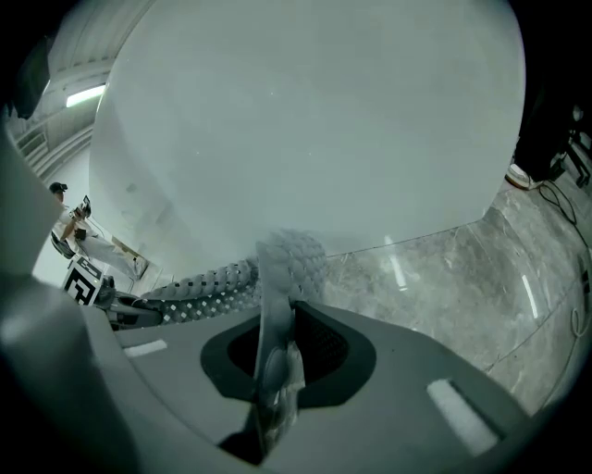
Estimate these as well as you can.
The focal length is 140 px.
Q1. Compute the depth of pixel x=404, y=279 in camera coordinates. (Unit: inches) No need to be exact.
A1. around 9 inches

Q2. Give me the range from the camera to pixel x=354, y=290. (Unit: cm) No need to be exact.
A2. around 28 centimetres

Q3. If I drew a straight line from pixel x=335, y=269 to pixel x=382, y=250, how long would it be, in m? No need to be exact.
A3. around 0.12 metres

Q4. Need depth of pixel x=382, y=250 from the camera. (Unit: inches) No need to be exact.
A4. around 12 inches

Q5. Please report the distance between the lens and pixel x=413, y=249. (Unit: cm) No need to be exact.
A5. around 26 centimetres

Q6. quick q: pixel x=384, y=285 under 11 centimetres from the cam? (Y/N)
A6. N

